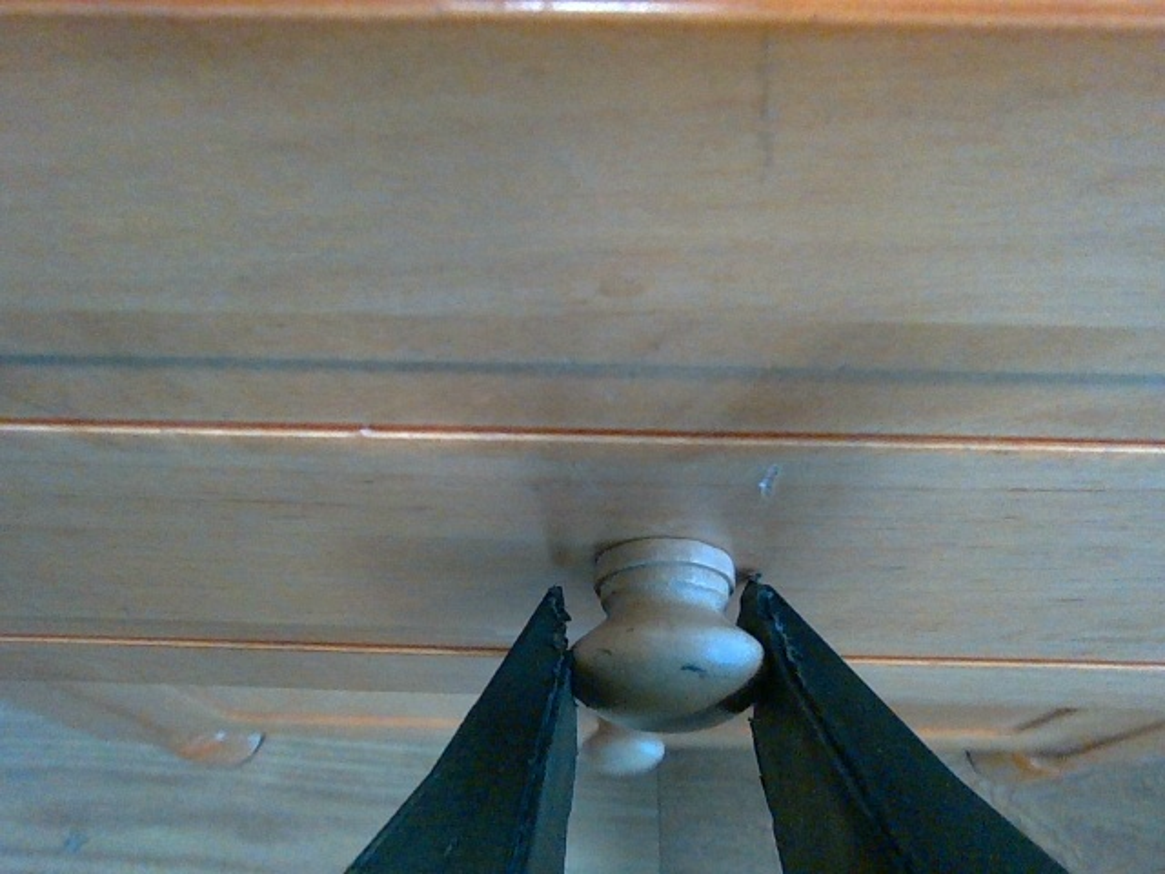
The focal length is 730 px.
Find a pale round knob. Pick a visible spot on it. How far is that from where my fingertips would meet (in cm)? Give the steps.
Where the fingertips would meet: at (640, 608), depth ≈ 10.0 cm
Pale round knob: at (668, 652), depth ≈ 7.9 cm
Ahead = object depth - fingertip depth = 7.9 - 10.0 = -2.1 cm
Right of the fingertips ≈ 0.1 cm
Down from the fingertips ≈ 0.0 cm
Distance = √(ahead² + right² + down²) = √((-2.1)² + 0.1² + 0.0²) = 2.1 cm
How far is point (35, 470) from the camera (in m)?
0.076
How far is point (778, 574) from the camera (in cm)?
9.6
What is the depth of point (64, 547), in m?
0.092
